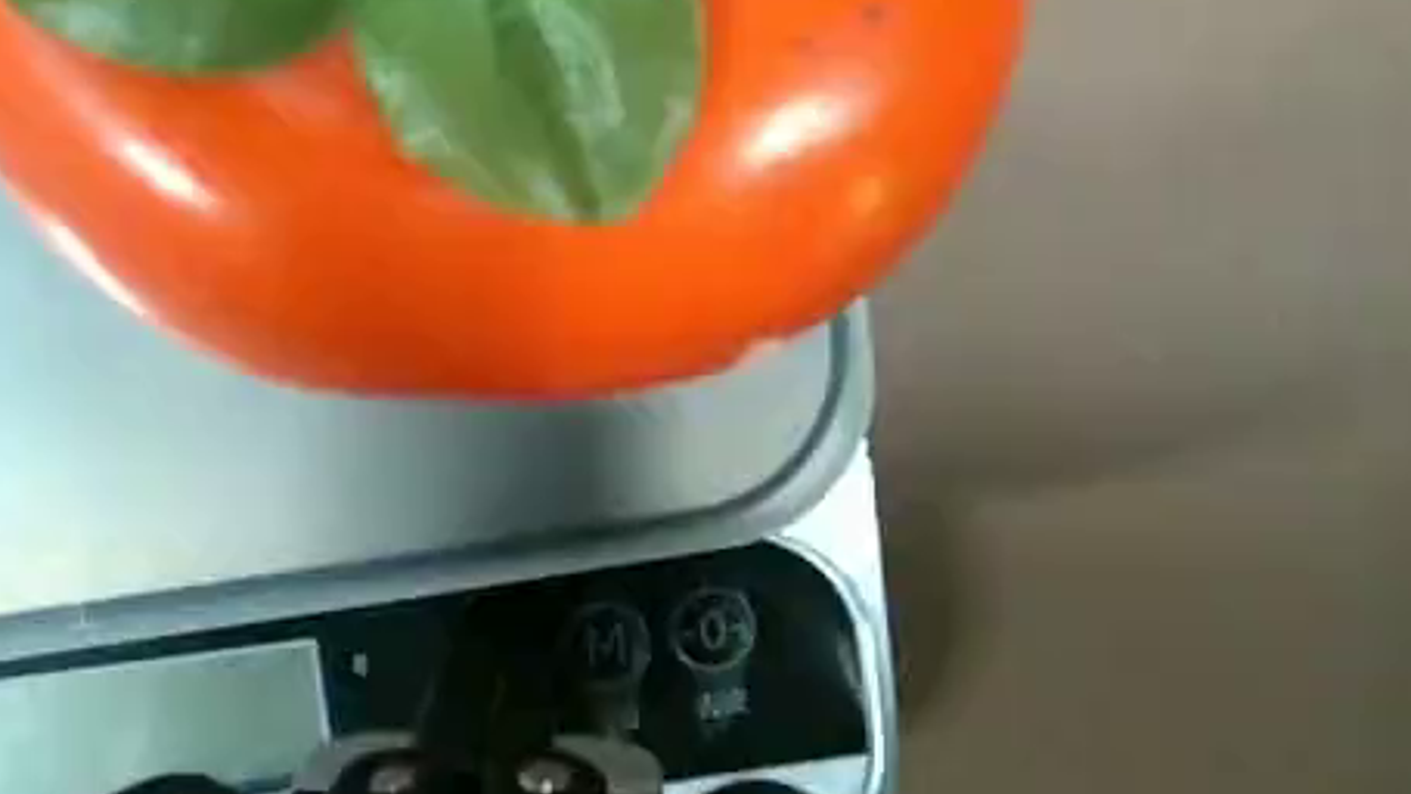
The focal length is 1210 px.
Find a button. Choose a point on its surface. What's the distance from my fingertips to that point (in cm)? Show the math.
Where the fingertips would meet: at (506, 683), depth ~ 15.6 cm
Button: at (711, 631), depth ~ 16.3 cm
Forward = object depth - fingertip depth = 16.3 - 15.6 = 0.7 cm
Right of the fingertips ~ 2.7 cm
Down from the fingertips ~ -0.5 cm
Total distance = sqrt(forward**2 + right**2 + down**2) = sqrt(0.7**2 + 2.7**2 + (-0.5)**2) = 2.8 cm
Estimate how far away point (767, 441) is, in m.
0.15
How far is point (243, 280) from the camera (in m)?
0.08
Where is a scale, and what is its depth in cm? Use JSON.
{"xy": [29, 556], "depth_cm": 14.0}
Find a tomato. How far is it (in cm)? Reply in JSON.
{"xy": [249, 206], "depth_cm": 7.8}
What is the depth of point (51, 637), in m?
0.14
